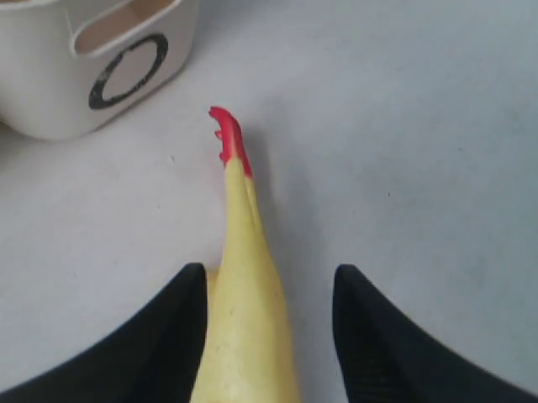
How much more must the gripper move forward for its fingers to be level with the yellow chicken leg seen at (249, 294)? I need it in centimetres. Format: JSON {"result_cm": 8.0}
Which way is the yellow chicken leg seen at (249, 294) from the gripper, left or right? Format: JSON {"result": "left"}
